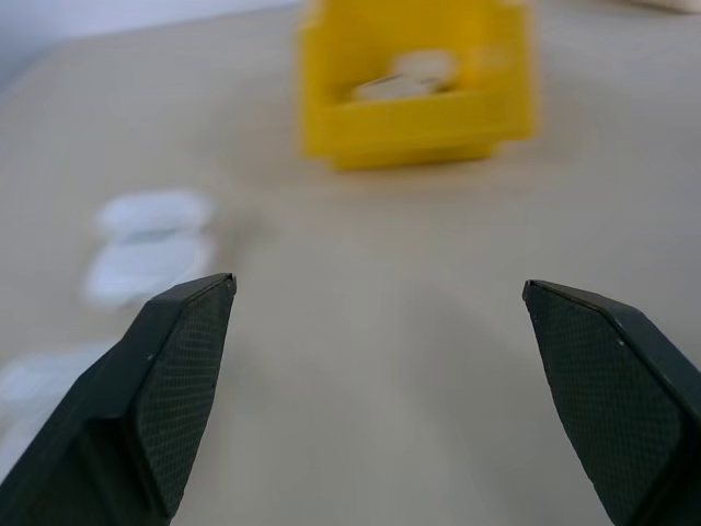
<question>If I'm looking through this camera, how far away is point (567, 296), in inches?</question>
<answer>3.3 inches</answer>
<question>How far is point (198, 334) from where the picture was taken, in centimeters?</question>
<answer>7.8 centimeters</answer>
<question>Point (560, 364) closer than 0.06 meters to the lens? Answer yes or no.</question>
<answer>no</answer>
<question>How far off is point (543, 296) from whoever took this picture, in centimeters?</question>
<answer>9.5 centimeters</answer>
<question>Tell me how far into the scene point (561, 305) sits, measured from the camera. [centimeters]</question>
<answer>8.6 centimeters</answer>
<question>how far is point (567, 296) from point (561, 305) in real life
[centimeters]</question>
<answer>0.3 centimeters</answer>
